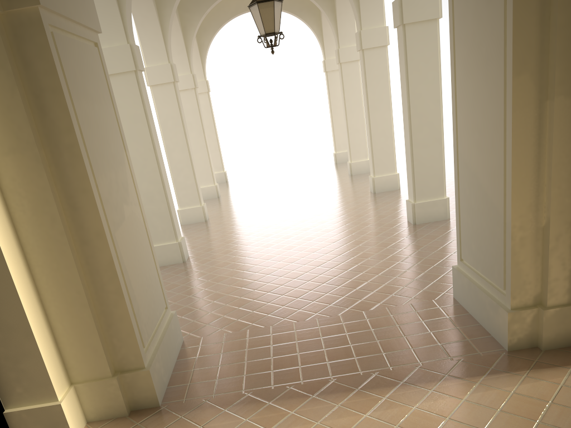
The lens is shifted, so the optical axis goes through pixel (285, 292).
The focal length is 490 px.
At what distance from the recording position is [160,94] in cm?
1224

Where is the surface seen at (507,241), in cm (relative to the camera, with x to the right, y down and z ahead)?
(207, -47, 455)

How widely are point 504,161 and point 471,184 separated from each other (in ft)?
2.66

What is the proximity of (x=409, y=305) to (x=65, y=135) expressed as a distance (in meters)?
4.28

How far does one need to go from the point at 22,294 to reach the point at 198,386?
1.92 metres

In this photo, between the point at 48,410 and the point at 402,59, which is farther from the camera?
the point at 402,59

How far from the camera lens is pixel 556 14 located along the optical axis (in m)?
3.76

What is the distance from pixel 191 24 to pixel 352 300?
41.2 ft

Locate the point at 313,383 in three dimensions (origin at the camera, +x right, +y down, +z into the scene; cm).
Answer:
(28, 91, 485)

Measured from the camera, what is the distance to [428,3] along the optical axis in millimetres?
8338

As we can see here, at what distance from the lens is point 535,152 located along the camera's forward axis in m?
4.21

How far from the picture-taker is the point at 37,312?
169 inches

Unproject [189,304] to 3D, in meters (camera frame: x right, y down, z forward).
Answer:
(-1.48, 0.19, 7.51)

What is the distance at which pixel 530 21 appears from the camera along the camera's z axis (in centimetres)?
385

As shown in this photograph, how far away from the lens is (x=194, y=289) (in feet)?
26.6

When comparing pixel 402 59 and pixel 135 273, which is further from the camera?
pixel 402 59

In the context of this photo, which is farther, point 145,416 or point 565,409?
point 145,416

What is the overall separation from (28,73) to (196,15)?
13.1 m

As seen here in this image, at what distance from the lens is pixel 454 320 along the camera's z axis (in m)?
5.61

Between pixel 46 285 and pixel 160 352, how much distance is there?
4.51ft

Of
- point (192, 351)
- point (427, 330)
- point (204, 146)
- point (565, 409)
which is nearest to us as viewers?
point (565, 409)

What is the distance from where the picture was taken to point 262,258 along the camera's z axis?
9.16 m

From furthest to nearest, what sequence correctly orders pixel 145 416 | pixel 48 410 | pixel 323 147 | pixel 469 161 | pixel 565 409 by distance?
1. pixel 323 147
2. pixel 469 161
3. pixel 145 416
4. pixel 48 410
5. pixel 565 409
